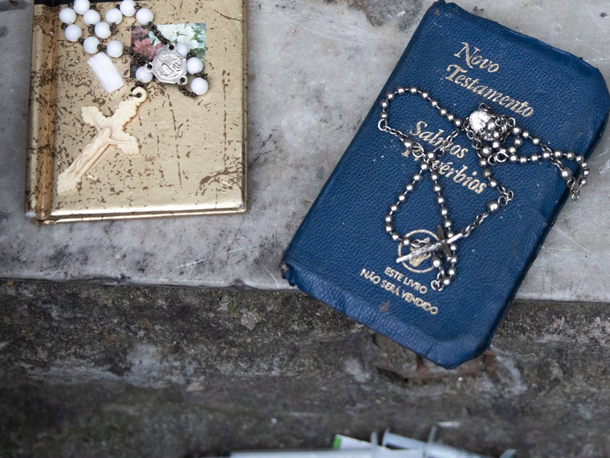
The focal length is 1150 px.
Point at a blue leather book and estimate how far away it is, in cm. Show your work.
Location: (386, 168)
Edges: (364, 323), (532, 40)
Size in pixels = sqrt((532 - 364)^2 + (323 - 40)^2) = 329 px
Actual size ≈ 10.6 cm
Depth = focal length * actual size / size in pixels = 1150 * 10.6 / 329 = 37.1 cm
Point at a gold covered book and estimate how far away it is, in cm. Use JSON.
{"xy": [139, 76], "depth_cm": 39.7}
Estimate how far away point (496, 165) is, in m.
0.37
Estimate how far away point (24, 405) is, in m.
0.48
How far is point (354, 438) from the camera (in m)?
0.47
